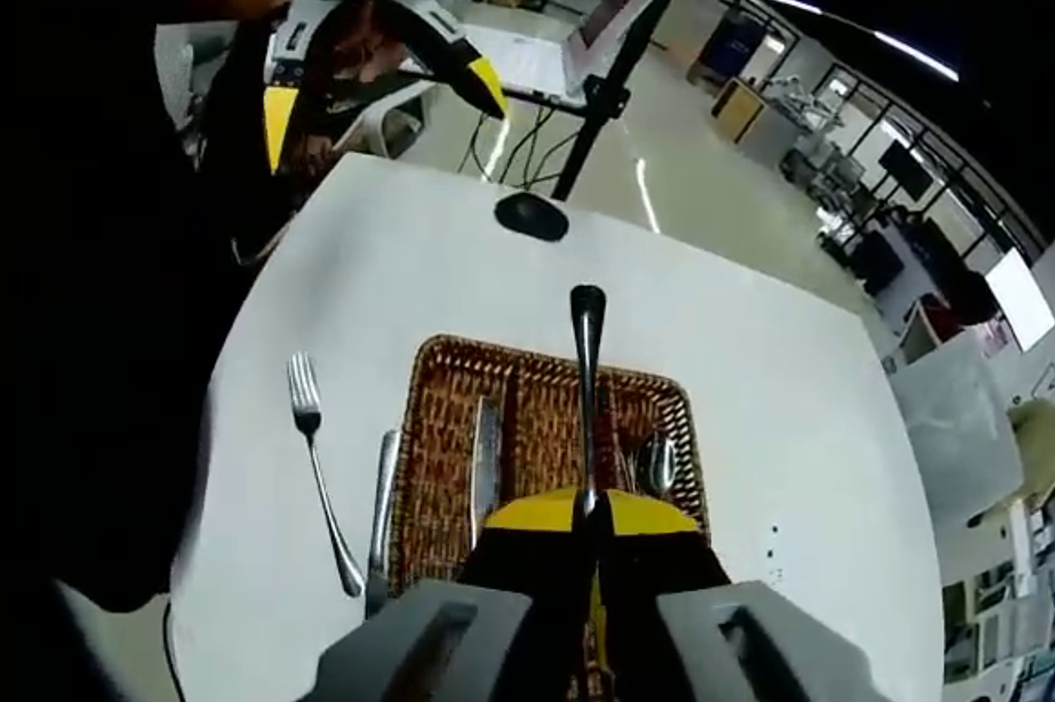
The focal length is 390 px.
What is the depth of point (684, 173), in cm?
301.2
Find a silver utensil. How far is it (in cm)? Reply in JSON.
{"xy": [301, 375], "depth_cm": 27.3}
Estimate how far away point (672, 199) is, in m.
2.612
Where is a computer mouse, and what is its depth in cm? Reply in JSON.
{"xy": [526, 213], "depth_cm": 48.1}
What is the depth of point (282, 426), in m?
0.242
